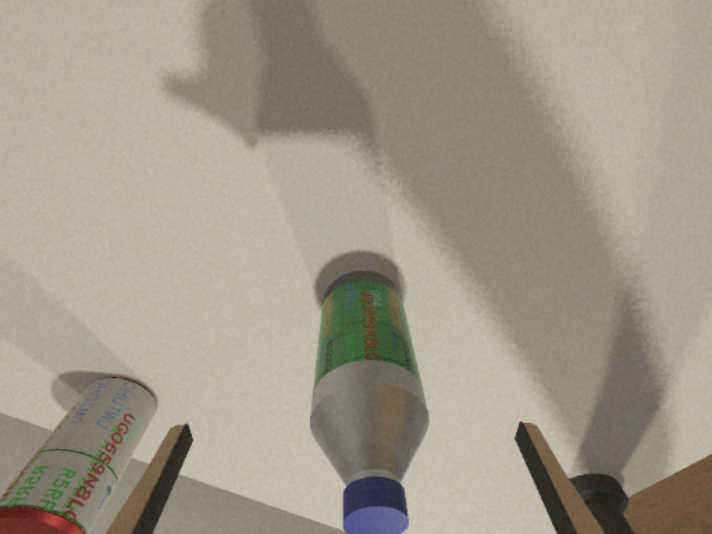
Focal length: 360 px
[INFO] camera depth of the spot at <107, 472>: 28.6 centimeters
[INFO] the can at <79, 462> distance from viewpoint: 27.4 centimeters
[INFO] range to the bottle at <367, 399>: 18.7 centimeters
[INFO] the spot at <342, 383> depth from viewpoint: 19.5 centimeters
